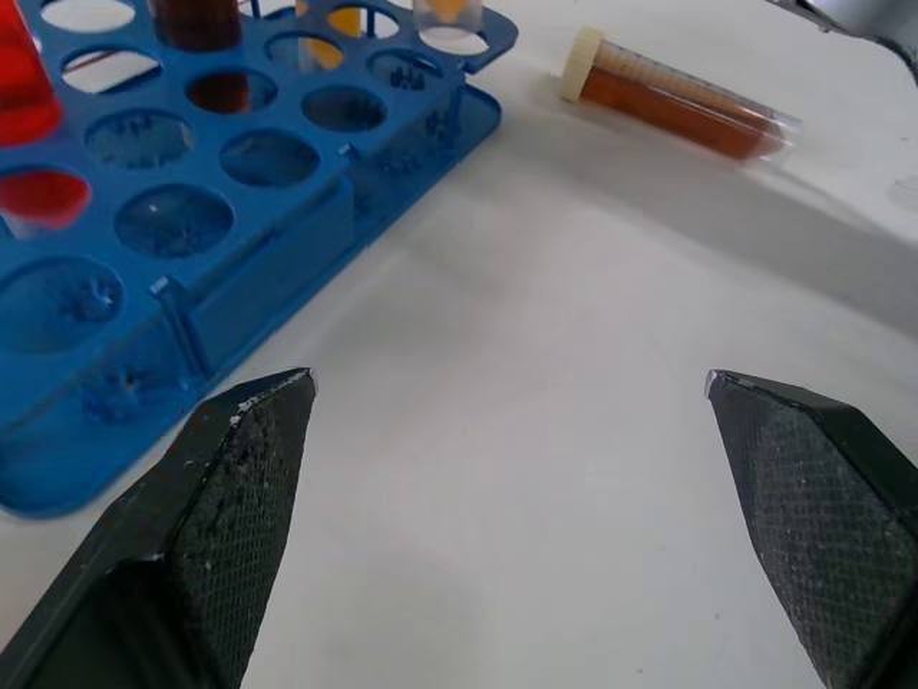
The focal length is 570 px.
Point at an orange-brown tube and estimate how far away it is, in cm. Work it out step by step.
Position in the image: (674, 101)
Edges: (567, 58), (773, 151)
Size in pixels = √((773 − 567)² + (151 − 58)²) = 226 px
Physical size ≈ 11.2 cm
Depth = focal length × physical size ÷ size in pixels = 570 × 11.2 ÷ 226 = 28.2 cm
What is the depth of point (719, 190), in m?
0.272
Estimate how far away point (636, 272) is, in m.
0.230
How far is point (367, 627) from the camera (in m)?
0.135
